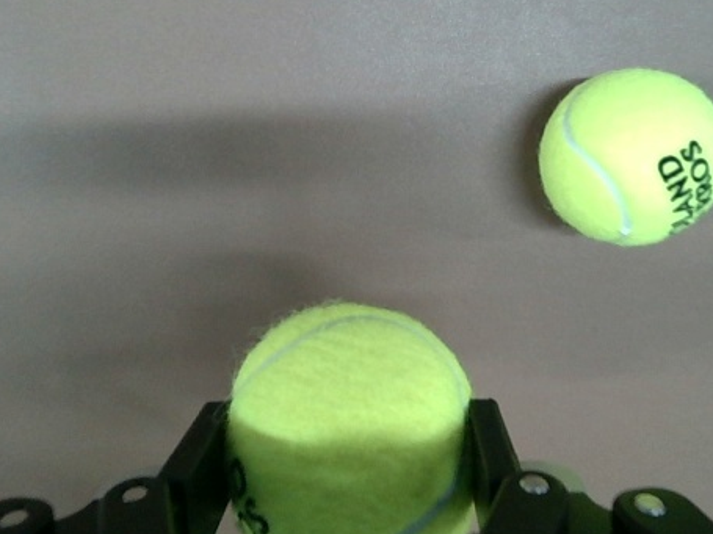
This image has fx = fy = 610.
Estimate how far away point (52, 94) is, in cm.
25.3
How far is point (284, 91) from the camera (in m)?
0.26
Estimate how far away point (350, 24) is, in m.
0.25
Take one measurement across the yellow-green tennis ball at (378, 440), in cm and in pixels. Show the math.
Actual size ≈ 5.3 cm
Edge pixels: (228, 440), (463, 440)
Apparent size = 463 - 228 = 235 px
